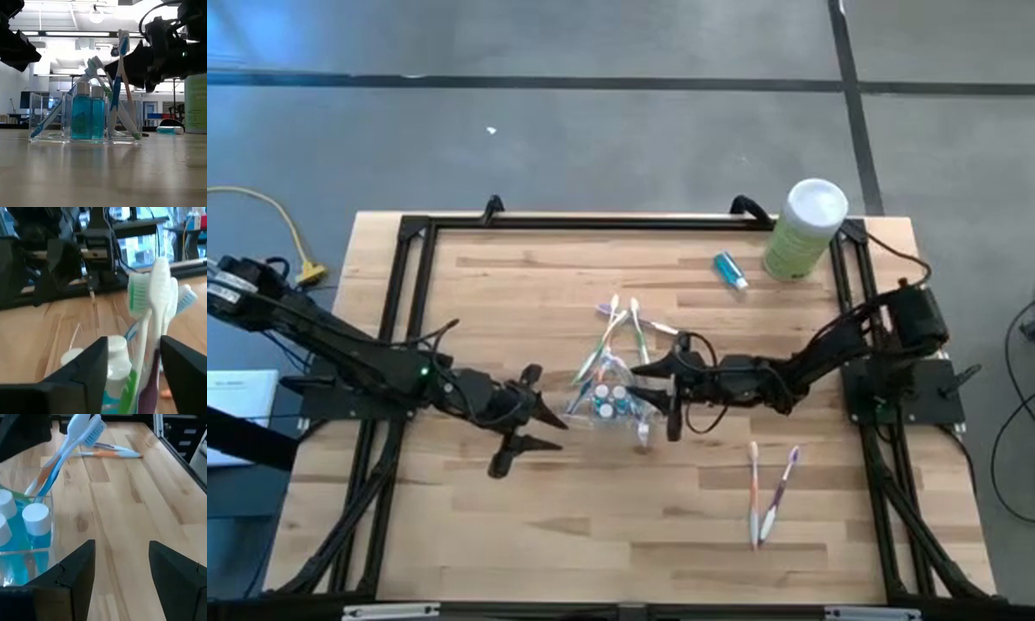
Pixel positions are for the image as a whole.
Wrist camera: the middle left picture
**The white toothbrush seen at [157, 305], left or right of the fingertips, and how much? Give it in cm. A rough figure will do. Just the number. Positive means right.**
1

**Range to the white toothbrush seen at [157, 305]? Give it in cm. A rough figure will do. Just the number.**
10

